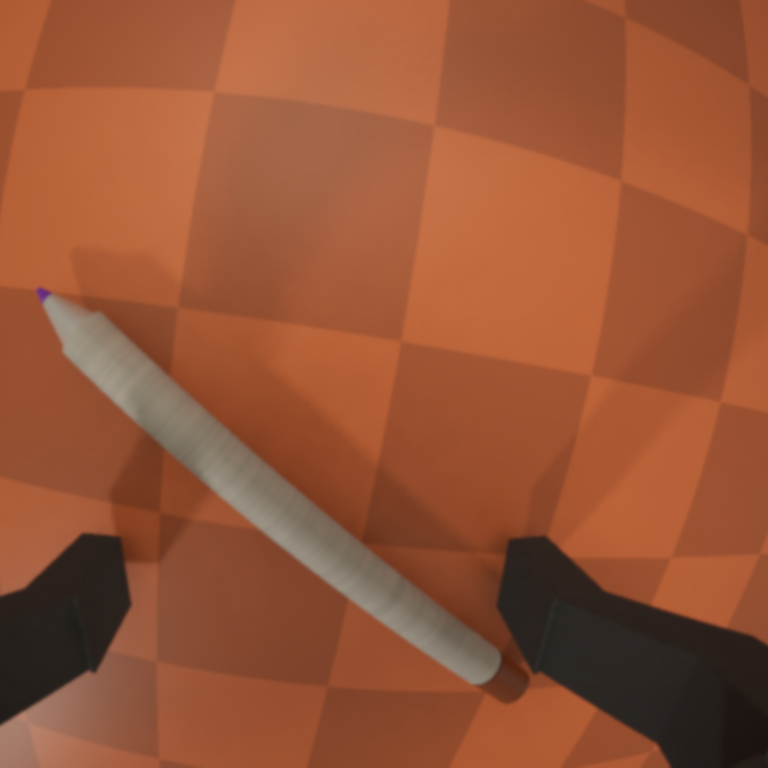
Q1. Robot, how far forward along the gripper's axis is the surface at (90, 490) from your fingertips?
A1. The surface at (90, 490) lies ahead of the gripper tips, along the gripper axis, by 6 millimeters.

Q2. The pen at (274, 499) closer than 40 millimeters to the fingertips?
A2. Yes.

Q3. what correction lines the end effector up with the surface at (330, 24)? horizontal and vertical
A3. The lateral and vertical move bringing the gripper in line with the surface at (330, 24) is 3 millimeters to the right and 111 millimeters up.

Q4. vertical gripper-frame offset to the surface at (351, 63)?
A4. In the end effector frame, the vertical misalignment between the approach axis and the surface at (351, 63) is 102 millimeters up.

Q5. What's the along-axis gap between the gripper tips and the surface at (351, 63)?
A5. To be level with the surface at (351, 63), the gripper must still advance 6 millimeters.

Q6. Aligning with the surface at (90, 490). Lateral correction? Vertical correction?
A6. Depth aside, aligning with the surface at (90, 490) needs a move of 48 millimeters to the left and 17 millimeters up.

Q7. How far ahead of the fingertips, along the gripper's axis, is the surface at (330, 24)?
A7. In the gripper's forward direction, the gap from the tips to the surface at (330, 24) measures 6 millimeters.

